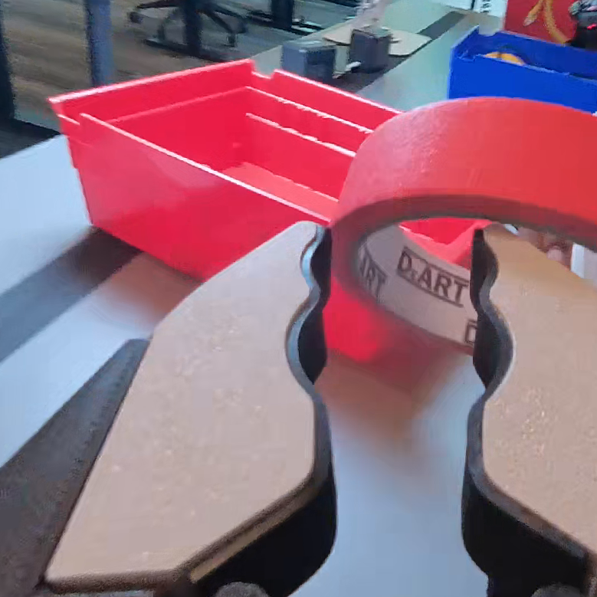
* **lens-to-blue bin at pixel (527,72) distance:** 28.1 inches
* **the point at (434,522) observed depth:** 12.4 inches
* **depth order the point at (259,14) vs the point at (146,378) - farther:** the point at (259,14)
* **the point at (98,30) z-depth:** 27.8 inches
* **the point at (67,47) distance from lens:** 129.9 inches
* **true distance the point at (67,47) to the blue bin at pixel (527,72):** 121.9 inches
